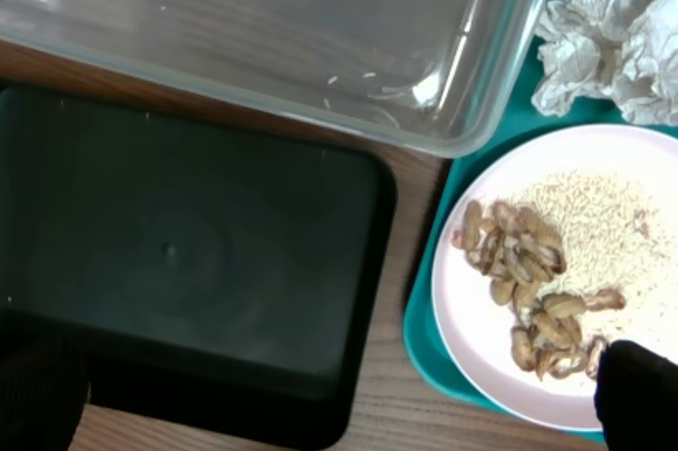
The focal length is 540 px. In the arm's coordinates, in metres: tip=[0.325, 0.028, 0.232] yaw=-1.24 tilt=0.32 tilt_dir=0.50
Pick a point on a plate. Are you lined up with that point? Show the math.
Plate: pixel (630, 152)
Spot straight below the gripper: (364, 174)
Offset right in the picture ~ 0.151 m
Offset up in the picture ~ 0.018 m
Picture right, in the arm's axes = (cos(yaw), sin(yaw)) = (cos(-1.24), sin(-1.24)) = (0.325, -0.946)
Picture up, in the arm's axes = (-sin(yaw), cos(yaw)) = (0.946, 0.325)
Move = offset right * picture right + offset up * picture up = 0.151 * (0.325, -0.946) + 0.018 * (0.946, 0.325) = (0.066, -0.137) m
Goal = tip + move = (0.325, 0.028) + (0.066, -0.137) = (0.391, -0.109) m
Length of the move = sqrt(0.066**2 + (-0.137)**2) = 0.152 m
Lined up (within 0.02 m)? 0.152 >= 0.02, so no
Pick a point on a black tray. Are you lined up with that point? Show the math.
Black tray: pixel (80, 253)
Spot straight below the gripper: (364, 174)
Offset right in the picture ~ -0.185 m
Offset up in the picture ~ -0.056 m
Picture right, in the arm's axes = (cos(yaw), sin(yaw)) = (cos(-1.24), sin(-1.24)) = (0.325, -0.946)
Picture up, in the arm's axes = (-sin(yaw), cos(yaw)) = (0.946, 0.325)
Move = offset right * picture right + offset up * picture up = -0.185 * (0.325, -0.946) + (-0.056) * (0.946, 0.325) = (-0.113, 0.157) m
Goal = tip + move = (0.325, 0.028) + (-0.113, 0.157) = (0.212, 0.185) m
Length of the move = sqrt((-0.113)**2 + 0.157**2) = 0.193 m
Lined up (within 0.02 m)? 0.193 >= 0.02, so no
